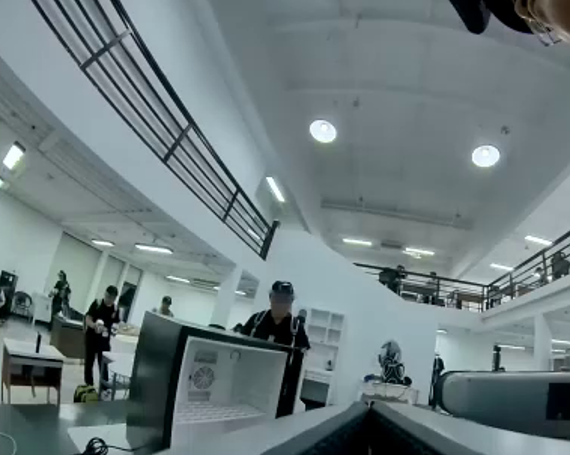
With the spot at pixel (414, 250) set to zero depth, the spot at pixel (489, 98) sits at -3.66 m.
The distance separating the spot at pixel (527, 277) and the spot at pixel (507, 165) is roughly 2.46 m.
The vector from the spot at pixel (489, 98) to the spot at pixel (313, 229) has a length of 5.11 m.
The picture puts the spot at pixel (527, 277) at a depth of 2.92 m.
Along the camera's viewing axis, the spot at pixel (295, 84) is 4.04 m out.
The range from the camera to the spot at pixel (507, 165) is 3.15 m.
